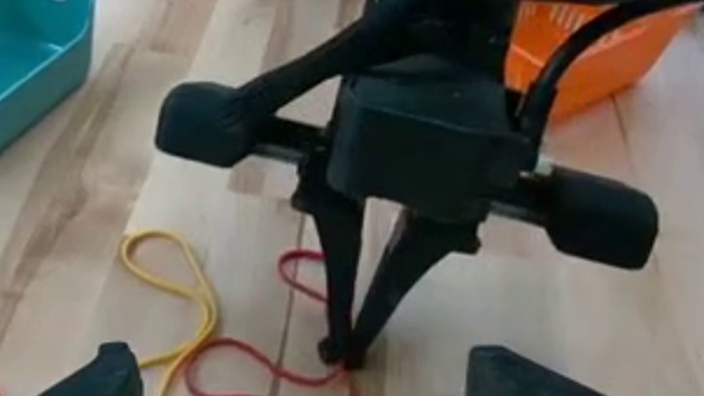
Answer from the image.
The spot at pixel (530, 215) has a depth from the camera of 293 mm.
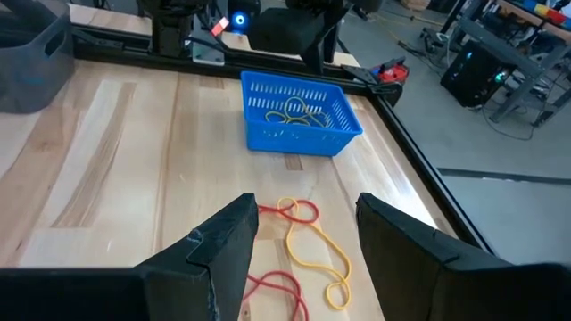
The spot at pixel (533, 39) has a depth from the camera of 2719 mm.
